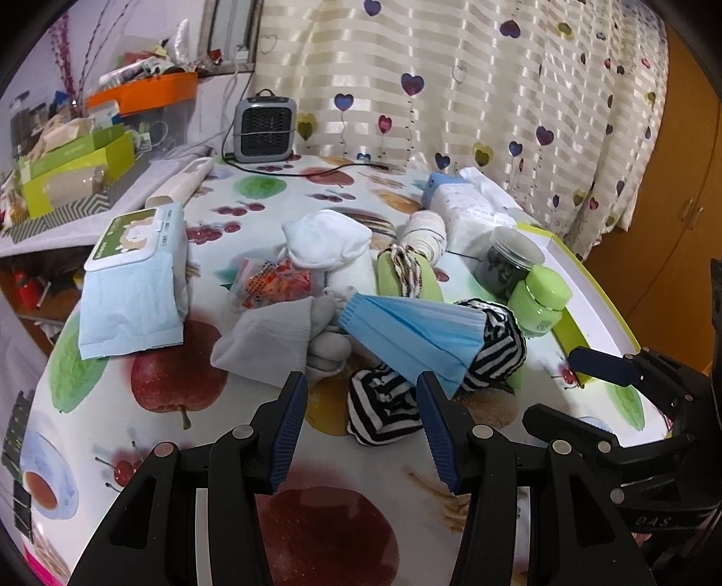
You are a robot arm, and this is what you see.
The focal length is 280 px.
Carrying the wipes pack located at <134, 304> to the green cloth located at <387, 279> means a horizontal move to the right in the frame.
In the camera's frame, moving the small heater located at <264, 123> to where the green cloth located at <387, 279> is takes 0.20 meters right, 0.31 meters down and 0.18 meters back.
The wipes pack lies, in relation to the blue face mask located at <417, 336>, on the left side of it in the image.
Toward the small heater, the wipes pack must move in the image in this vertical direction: up.
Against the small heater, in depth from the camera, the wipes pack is closer.
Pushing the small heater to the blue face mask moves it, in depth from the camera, closer
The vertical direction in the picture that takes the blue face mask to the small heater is up.
